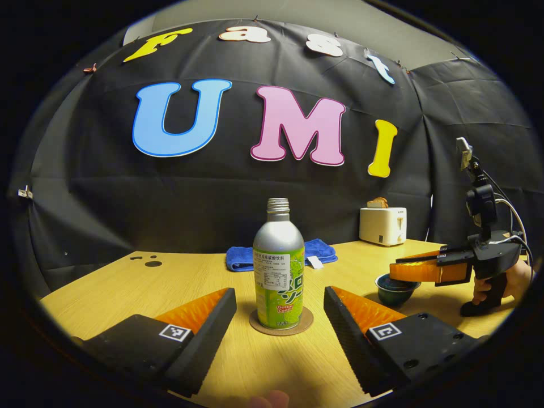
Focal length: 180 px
Out of pixel x=148, y=192 and pixel x=271, y=238, the one further from the camera is pixel x=148, y=192.
The distance from the camera to pixel x=299, y=102 comes out to fifty-three centimetres.
The 3D distance between pixel x=398, y=193 and pixel x=145, y=194 comes to one hundred one centimetres.
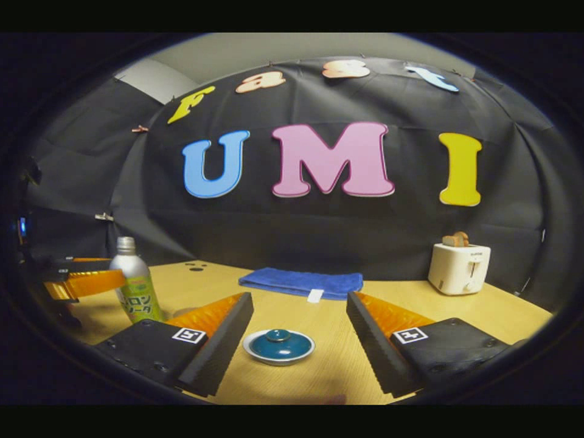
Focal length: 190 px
Out of pixel x=153, y=270 and pixel x=166, y=306, the one further from the camera is pixel x=153, y=270.
The distance from the camera to pixel x=242, y=135 comes out to fifty-eight centimetres.
The 3D distance between pixel x=242, y=135 and pixel x=153, y=270 comes to seventy centimetres.
